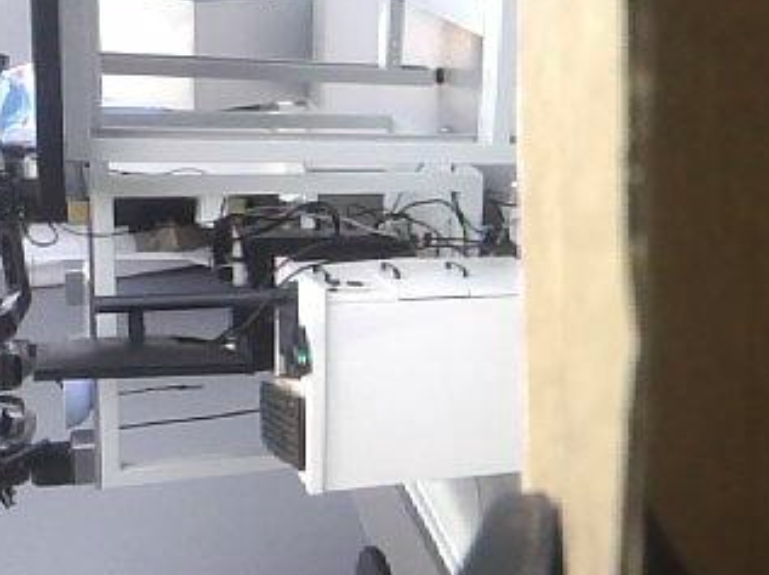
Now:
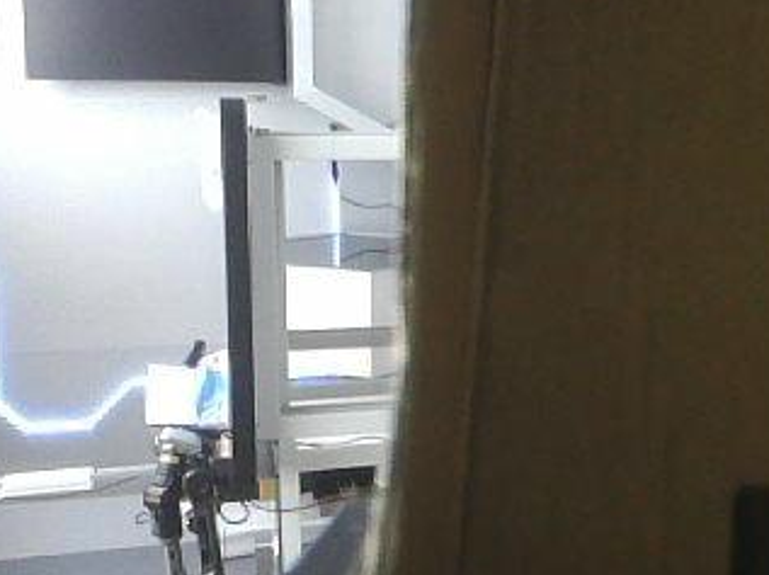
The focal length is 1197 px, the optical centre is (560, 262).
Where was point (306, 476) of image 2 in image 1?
[121, 203]
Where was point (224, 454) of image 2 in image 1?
[29, 174]
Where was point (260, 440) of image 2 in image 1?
[69, 160]
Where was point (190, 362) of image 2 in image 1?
out of view
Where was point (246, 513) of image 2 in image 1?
[54, 235]
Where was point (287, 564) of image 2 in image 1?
[99, 290]
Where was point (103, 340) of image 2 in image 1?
out of view
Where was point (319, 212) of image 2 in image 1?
out of view
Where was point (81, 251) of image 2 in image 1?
out of view
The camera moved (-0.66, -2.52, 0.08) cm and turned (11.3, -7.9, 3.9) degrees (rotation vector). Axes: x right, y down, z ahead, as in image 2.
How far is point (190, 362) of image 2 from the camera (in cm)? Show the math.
In image 1: out of view, so can't triangulate
Estimated depth ≈ 247.5 cm
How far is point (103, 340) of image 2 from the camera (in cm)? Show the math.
In image 1: out of view, so can't triangulate
Estimated depth ≈ 475.3 cm
